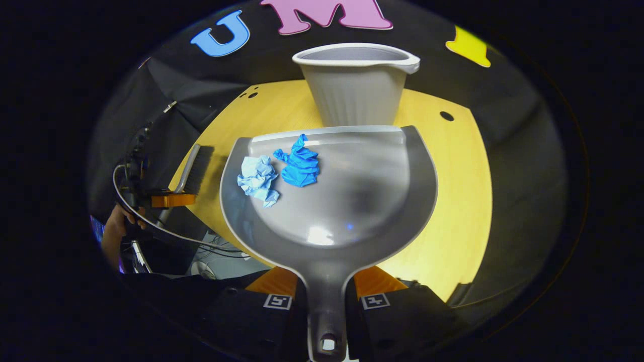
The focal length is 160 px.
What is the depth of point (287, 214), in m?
0.153
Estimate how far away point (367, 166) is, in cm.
16.2
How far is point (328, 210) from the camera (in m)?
0.151
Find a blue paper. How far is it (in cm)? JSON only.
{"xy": [300, 172], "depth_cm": 16.0}
